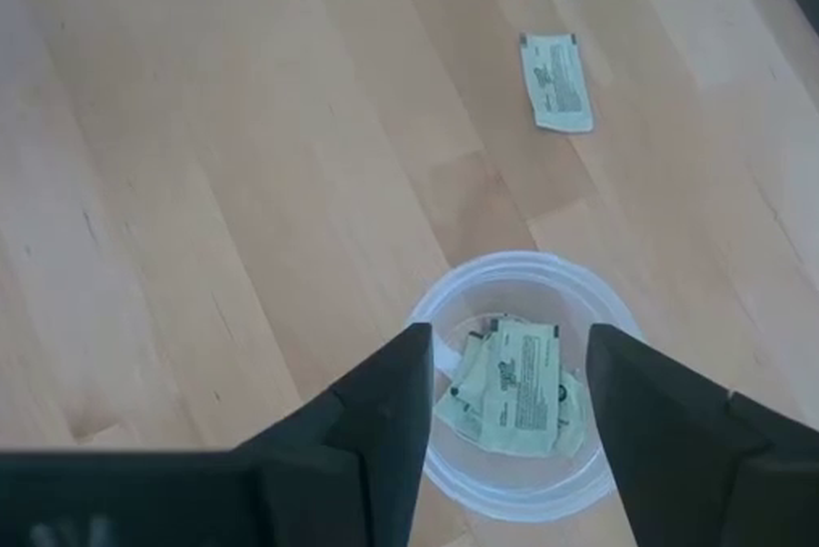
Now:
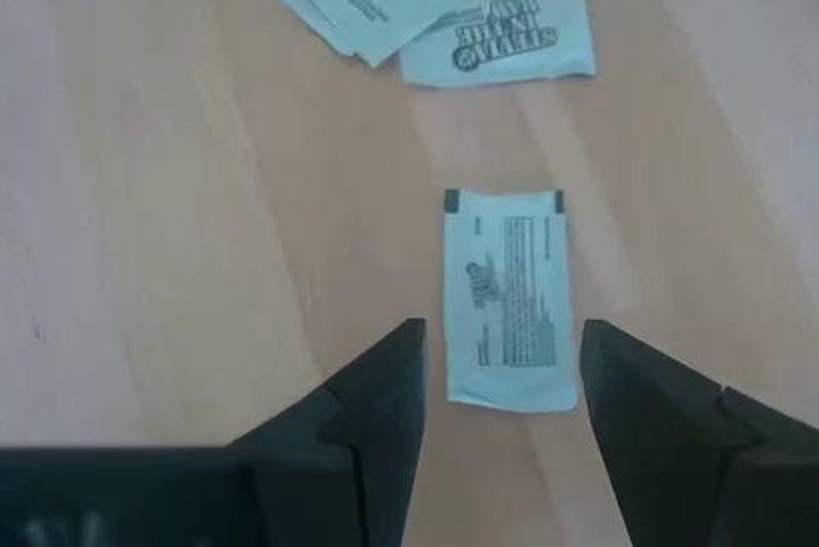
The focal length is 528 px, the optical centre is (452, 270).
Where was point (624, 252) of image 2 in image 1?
[606, 62]
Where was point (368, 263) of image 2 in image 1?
[486, 69]
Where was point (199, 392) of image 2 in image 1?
[416, 129]
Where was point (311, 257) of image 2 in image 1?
[459, 67]
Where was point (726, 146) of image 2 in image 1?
[649, 12]
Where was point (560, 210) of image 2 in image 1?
[574, 43]
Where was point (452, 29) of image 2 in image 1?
out of view
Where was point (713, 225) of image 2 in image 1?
[646, 49]
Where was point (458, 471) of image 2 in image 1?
[543, 159]
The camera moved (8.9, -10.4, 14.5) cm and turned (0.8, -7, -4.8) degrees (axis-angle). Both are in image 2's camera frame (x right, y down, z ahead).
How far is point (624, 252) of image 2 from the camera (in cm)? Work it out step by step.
In image 1: (606, 62)
Lens distortion: small
With the camera's turn undone = (606, 62) rotated by (-0.8, 7, 4.8) degrees = (695, 78)
Disparity in y = 78 - 252 = -174 px
Pixels from centre = 78 - 270 = -192 px
Depth = (focal length * move down - pixels from centre * move ahead) / disparity = (528 * (-10.4) - (-192) * 14.5) / (-174) = (-5491.2 - (-2784)) / (-174) = -2707.2 / (-174) = 15.6 cm
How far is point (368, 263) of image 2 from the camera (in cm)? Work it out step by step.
In image 1: (486, 69)
Lens distortion: small
With the camera's turn undone = (486, 69) rotated by (-0.8, 7, 4.8) degrees = (568, 80)
Disparity in x = 568 - 368 = 200 px
Pixels from centre = 568 - 452 = 116 px
Depth = (focal length * move right - pixels from centre * move ahead) / disparity = (528 * 8.9 - 116 * 14.5) / 200 = (4699.2 - 1682) / 200 = 3017.2 / 200 = 15.1 cm
